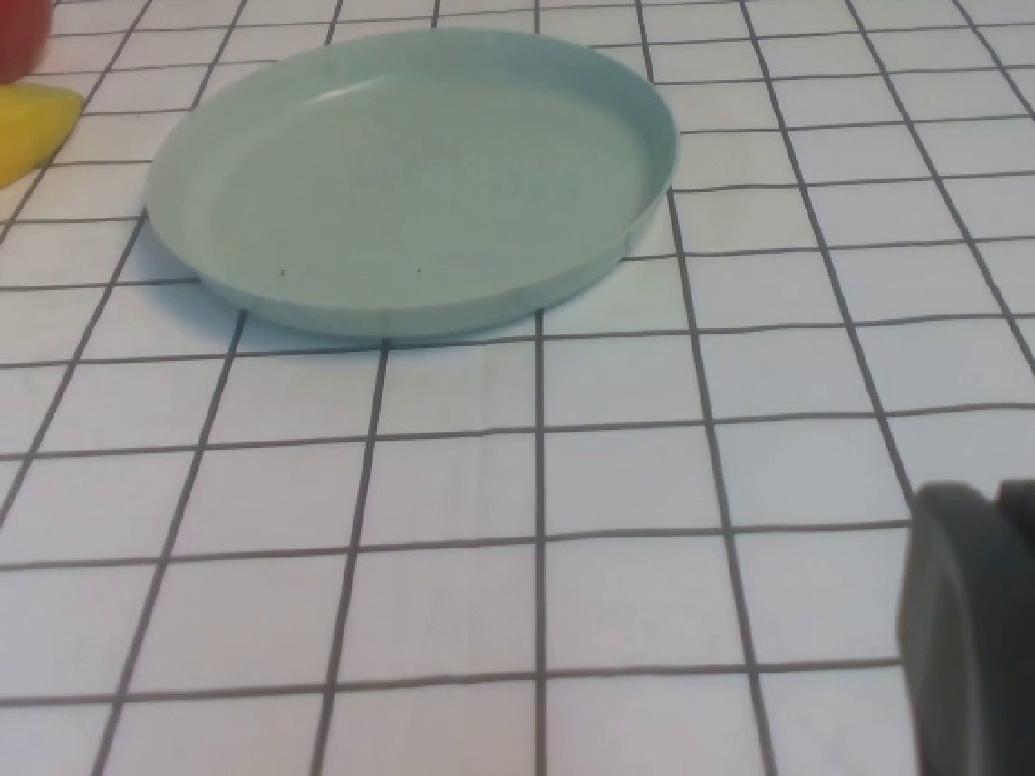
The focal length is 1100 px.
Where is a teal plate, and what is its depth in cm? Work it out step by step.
Location: (432, 182)
Edges: (147, 207), (673, 163)
Size in pixels = sqrt((673 - 147)^2 + (207 - 163)^2) = 528 px
Real size ≈ 19.0 cm
Distance from the camera = focal length * real size / size in pixels = 1100 * 19.0 / 528 = 39.6 cm
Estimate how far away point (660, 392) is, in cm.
34.0
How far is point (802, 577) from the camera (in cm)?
28.7
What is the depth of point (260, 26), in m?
0.534
